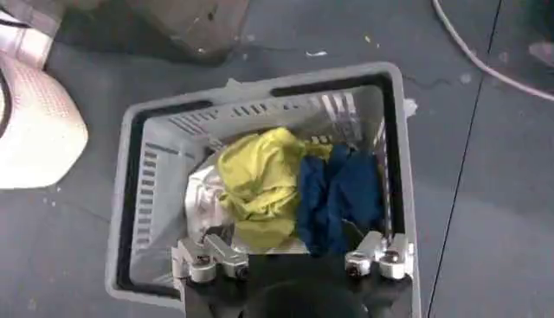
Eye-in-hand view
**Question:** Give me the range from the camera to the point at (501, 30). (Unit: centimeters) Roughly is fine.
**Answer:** About 44 cm from the camera.

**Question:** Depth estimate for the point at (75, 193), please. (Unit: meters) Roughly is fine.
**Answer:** Its depth is about 0.69 m.

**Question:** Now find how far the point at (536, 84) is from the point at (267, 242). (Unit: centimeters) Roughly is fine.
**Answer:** Straight line: 47 cm.

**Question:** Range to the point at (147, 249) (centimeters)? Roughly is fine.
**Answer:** It's about 46 cm away.

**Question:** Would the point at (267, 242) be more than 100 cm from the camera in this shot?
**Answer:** no

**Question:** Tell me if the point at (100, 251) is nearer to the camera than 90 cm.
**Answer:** yes

